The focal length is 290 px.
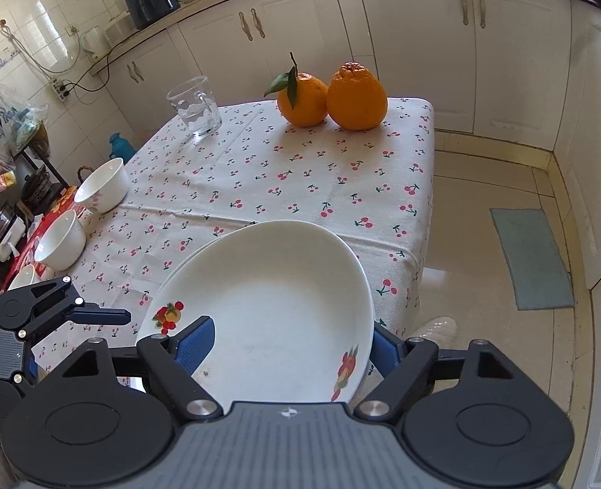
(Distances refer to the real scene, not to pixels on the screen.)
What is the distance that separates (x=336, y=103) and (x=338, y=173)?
0.100m

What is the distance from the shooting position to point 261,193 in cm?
33.6

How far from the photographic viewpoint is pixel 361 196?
294 millimetres

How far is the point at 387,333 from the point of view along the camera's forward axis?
11.1 cm

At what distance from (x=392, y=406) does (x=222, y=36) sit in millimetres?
1384

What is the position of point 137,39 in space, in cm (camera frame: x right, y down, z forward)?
(-82.3, -107.5, 105.4)

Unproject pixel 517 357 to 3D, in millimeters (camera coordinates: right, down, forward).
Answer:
(578, 290, 571)

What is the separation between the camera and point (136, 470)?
3.3 centimetres

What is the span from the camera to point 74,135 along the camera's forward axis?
1340 millimetres

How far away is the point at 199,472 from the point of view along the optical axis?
36 millimetres

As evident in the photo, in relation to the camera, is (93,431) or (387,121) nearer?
(93,431)

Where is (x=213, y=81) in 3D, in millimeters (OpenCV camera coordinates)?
(-421, -806, 1238)

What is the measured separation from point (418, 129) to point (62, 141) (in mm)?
1927

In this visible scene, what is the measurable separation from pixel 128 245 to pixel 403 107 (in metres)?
0.441

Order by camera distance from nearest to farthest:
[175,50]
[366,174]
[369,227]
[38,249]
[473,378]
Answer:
[473,378]
[369,227]
[366,174]
[38,249]
[175,50]

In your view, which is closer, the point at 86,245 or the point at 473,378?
the point at 473,378

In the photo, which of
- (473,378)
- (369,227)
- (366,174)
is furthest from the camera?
(366,174)

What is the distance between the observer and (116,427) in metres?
0.042

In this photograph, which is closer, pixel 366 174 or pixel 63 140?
pixel 366 174

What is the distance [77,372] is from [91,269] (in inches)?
14.56

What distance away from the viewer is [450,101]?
91.0 cm

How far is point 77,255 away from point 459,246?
3.159 feet

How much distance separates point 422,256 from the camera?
10.76 inches
